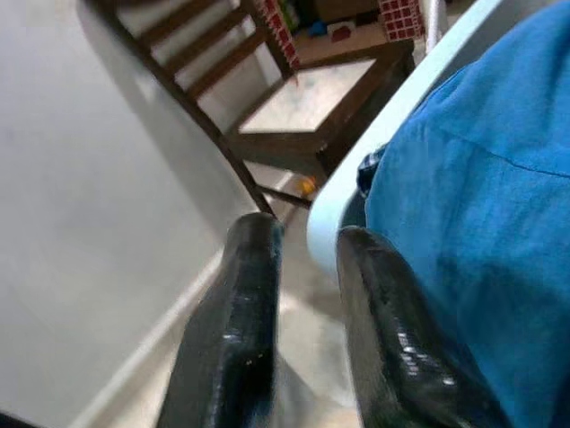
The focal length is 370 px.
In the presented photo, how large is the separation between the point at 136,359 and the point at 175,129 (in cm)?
66.9

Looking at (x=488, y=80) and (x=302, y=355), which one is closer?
(x=488, y=80)

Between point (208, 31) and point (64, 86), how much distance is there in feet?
1.27

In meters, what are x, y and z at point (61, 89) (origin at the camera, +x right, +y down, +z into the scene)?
(-0.508, -0.282, 0.820)

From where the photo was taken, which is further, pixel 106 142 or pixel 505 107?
pixel 106 142

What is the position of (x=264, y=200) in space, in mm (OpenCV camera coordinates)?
(-63, -39, 1118)

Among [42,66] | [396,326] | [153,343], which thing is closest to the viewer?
[396,326]

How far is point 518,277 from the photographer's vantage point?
0.12m

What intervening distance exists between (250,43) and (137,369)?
989mm

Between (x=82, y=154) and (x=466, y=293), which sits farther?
(x=82, y=154)

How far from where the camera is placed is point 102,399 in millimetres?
1008

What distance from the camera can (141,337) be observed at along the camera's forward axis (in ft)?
3.44

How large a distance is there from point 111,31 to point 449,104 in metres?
0.92

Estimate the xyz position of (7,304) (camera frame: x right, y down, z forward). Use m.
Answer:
(-0.627, 0.204, 0.819)

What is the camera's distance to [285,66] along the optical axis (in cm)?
108.5

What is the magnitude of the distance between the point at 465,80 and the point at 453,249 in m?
0.08

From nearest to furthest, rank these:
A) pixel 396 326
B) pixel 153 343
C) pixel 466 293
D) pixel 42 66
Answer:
1. pixel 396 326
2. pixel 466 293
3. pixel 42 66
4. pixel 153 343

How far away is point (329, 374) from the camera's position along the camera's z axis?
0.83 metres

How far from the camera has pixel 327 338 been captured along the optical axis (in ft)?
2.92

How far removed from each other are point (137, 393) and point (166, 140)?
740 mm

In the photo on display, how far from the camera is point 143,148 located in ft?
3.11

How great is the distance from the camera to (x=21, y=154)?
80.0 cm

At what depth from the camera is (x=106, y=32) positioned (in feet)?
2.78
